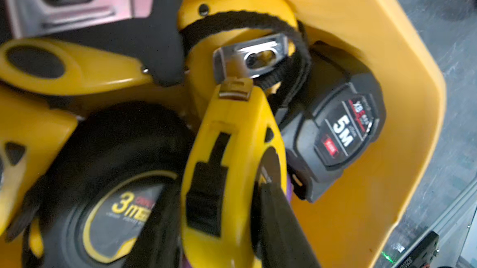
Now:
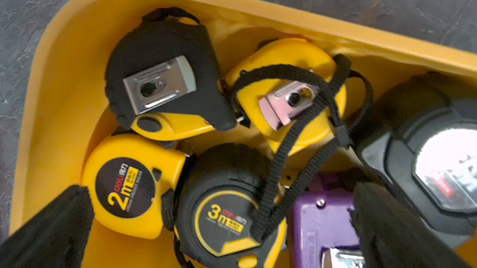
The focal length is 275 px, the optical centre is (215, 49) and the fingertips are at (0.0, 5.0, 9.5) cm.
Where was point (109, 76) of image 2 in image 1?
out of view
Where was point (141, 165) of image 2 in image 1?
out of view
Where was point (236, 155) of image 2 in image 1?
[159, 121]
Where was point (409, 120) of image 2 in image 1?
[318, 98]
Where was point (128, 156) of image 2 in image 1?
out of view
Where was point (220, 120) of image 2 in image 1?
[169, 71]
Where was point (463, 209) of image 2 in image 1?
[339, 161]
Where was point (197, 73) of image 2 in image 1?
out of view
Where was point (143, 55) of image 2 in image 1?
out of view
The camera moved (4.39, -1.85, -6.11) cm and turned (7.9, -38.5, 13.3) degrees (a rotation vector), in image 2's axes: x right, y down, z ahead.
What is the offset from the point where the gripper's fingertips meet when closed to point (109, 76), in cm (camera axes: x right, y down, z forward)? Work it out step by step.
Same point in image 1: out of view, so can't triangulate
Depth ≈ 14.2 cm
Right of the camera = (x − centre x) × depth ÷ focal length = (109 − 215) × 14.2 ÷ 275 = -5.5 cm
Down from the camera = (y − centre y) × depth ÷ focal length = (76 − 49) × 14.2 ÷ 275 = 1.4 cm
Offset = (right, down, depth) − fingertips = (-5.5, 1.4, 14.2) − (0.0, 5.0, 9.5) = (-5.5, -3.6, 4.7) cm
If I closed now, would that point be between the fingertips? no
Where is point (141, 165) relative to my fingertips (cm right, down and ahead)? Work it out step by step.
Same point in image 1: out of view, so can't triangulate
Depth ≈ 15.4 cm
Right of the camera ≈ -4.1 cm
Down from the camera ≈ 6.1 cm
Offset = (right, down, depth) − fingertips = (-4.1, 6.1, 15.4) − (0.0, 5.0, 9.5) = (-4.1, 1.1, 5.9) cm
If I closed now, would that point be between the fingertips? no
